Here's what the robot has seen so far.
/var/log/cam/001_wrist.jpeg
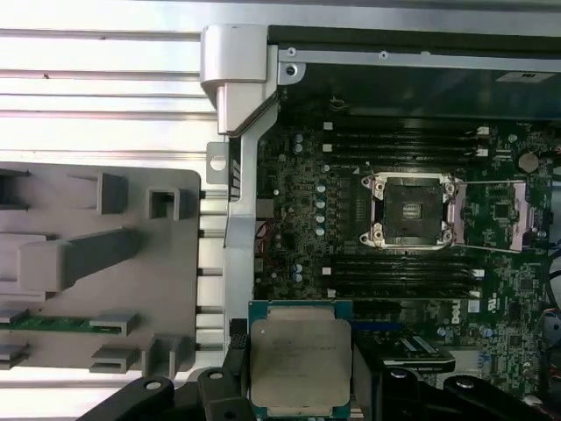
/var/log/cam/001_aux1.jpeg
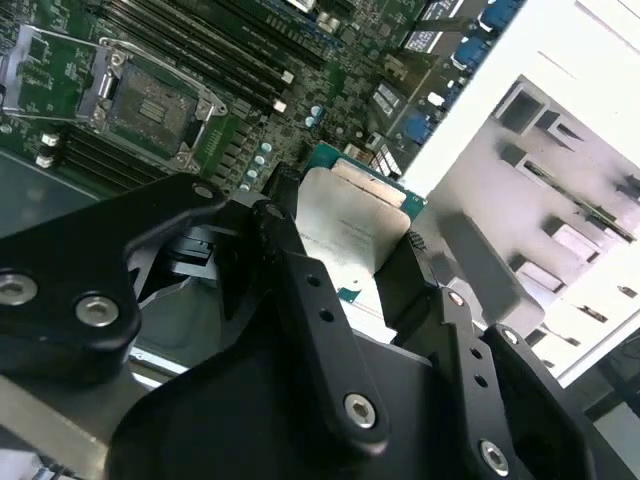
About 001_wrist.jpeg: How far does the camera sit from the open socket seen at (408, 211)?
Roughly 34.2 cm from the viewpoint.

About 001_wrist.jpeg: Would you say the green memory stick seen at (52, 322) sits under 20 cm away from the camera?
no

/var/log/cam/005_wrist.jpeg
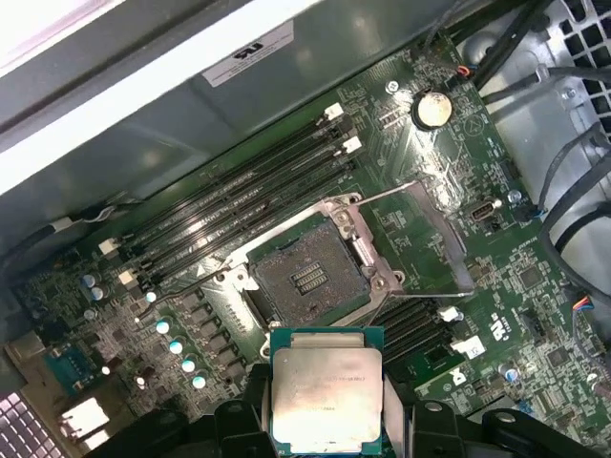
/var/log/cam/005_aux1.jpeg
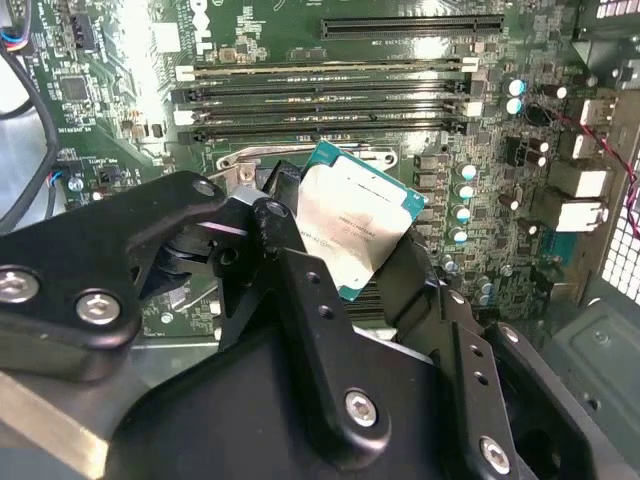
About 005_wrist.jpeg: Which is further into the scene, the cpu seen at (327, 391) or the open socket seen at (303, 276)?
Looks like the open socket.

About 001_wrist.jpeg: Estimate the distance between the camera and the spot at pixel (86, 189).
34.4 cm or so.

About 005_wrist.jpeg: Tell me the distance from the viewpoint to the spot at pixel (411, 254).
The depth is 23.7 cm.

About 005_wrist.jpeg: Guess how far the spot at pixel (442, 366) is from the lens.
The camera is 21.6 cm from the spot at pixel (442, 366).

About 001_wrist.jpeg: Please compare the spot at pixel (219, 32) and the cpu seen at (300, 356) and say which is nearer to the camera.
The nearer one is the cpu seen at (300, 356).

